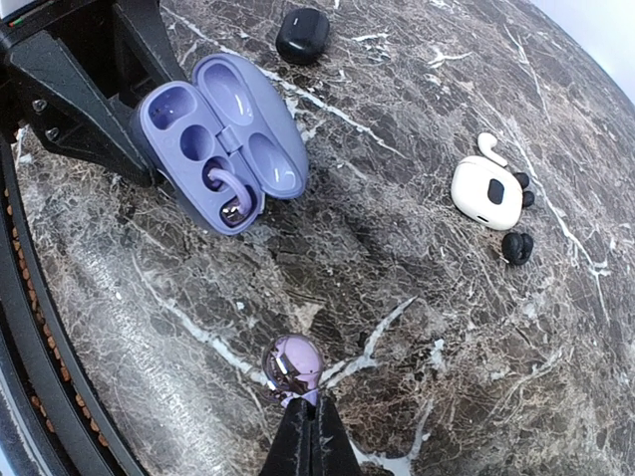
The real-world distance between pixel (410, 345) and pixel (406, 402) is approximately 1.3 inches.
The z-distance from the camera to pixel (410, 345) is 7.1 inches.
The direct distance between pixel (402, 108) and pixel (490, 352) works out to 7.2 inches.
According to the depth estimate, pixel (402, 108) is 9.6 inches from the camera.
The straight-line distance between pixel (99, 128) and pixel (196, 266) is 3.9 inches.
